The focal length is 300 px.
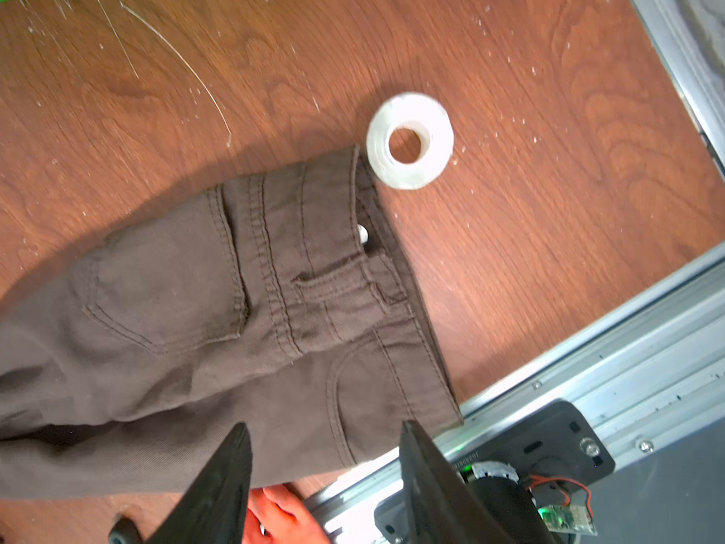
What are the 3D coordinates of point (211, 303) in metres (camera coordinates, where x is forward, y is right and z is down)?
(0.217, -0.113, 0.022)

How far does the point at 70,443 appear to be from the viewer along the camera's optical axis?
0.255m

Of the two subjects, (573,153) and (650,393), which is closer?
(573,153)

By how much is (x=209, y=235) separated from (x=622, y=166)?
0.950ft

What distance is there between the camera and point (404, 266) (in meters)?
0.235

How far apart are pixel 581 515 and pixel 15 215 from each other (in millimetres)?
517

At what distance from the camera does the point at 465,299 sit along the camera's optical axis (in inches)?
9.76

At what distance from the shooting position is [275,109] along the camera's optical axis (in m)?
0.209

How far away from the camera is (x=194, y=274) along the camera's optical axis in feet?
0.701

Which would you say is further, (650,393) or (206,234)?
(650,393)

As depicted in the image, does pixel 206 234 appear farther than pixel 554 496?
No

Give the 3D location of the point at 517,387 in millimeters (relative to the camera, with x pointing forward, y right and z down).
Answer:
(269, 127, 90)

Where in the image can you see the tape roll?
[409,141]

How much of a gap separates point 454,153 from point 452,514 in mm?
206

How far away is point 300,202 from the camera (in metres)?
0.193

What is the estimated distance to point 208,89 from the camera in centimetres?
20.5

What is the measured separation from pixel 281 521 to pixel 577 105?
1.281 feet

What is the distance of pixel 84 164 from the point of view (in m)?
0.215
